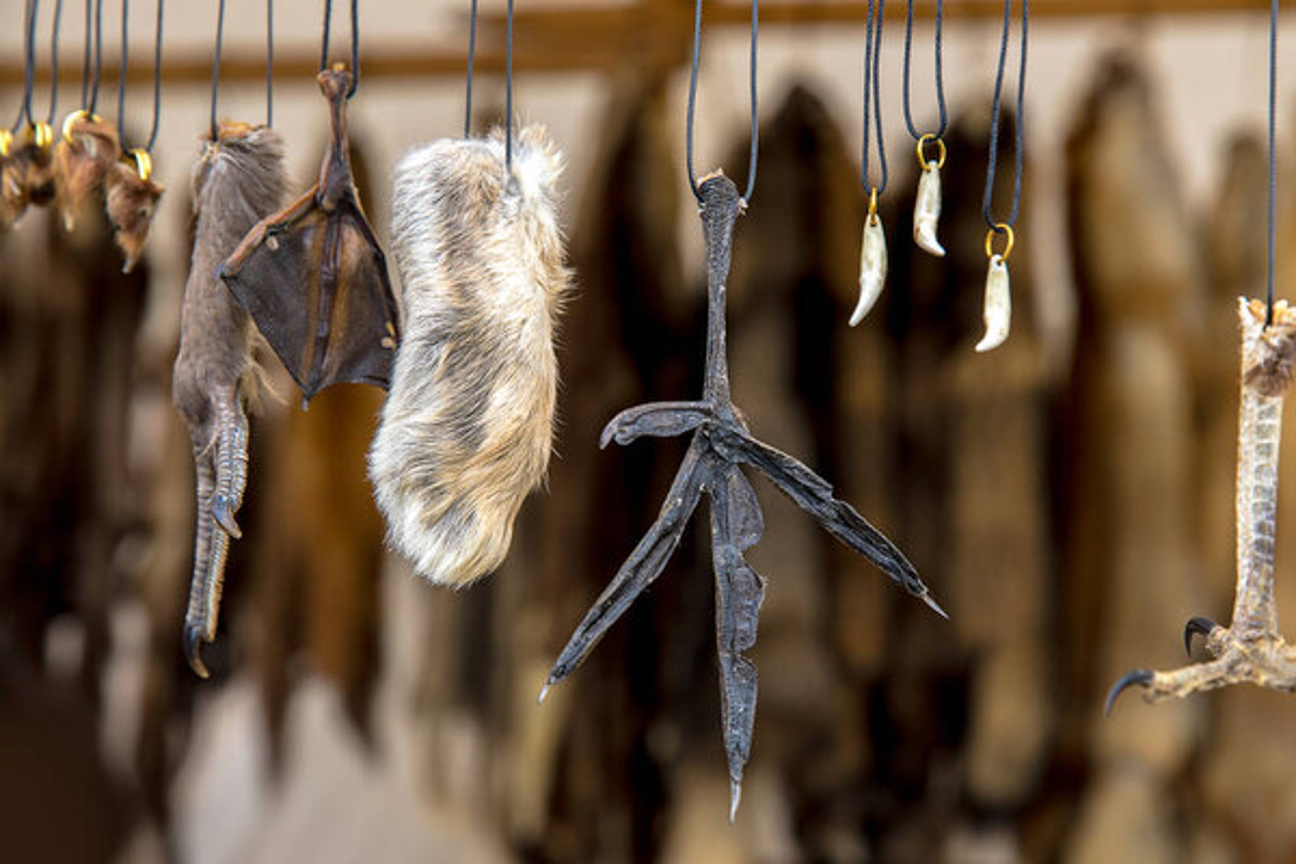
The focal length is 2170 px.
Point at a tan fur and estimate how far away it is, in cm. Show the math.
Pixel: (469, 351)
Edges: (448, 584), (495, 135)
Apparent size = sqrt((495 - 448)**2 + (584 - 135)**2) = 451 px
Physical size ~ 10.3 cm
Distance from the camera = focal length * physical size / apparent size = 2170 * 10.3 / 451 = 49.6 cm
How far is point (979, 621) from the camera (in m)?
0.698
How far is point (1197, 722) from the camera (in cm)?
68.2
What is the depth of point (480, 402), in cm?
49.4
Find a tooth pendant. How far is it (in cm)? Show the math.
Pixel: (871, 266)
Edges: (858, 322), (875, 212)
Apparent size = sqrt((875 - 858)**2 + (322 - 212)**2) = 111 px
Physical size ~ 2.5 cm
Distance from the camera = focal length * physical size / apparent size = 2170 * 2.5 / 111 = 48.9 cm
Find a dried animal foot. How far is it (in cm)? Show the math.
Pixel: (729, 510)
Edges: (722, 180), (735, 808)
Apparent size = sqrt((735 - 722)**2 + (808 - 180)**2) = 628 px
Physical size ~ 13.5 cm
Distance from the camera = focal length * physical size / apparent size = 2170 * 13.5 / 628 = 46.6 cm
